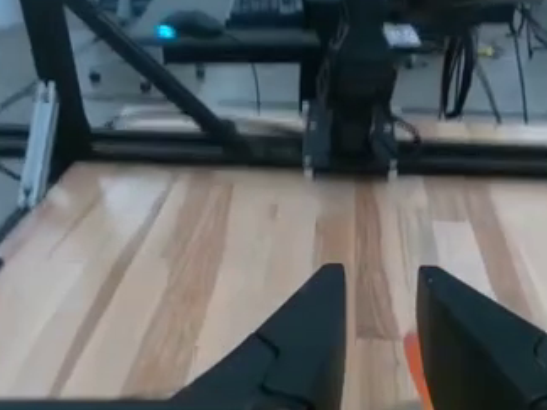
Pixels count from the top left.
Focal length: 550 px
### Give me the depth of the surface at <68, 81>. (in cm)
69.2 cm

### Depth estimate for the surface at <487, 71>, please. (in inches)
139.0 in

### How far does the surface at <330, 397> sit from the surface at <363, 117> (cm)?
62.9 cm

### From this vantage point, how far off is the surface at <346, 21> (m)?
0.601 m

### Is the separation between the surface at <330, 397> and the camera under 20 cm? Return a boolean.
True

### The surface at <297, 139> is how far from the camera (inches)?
29.8 in

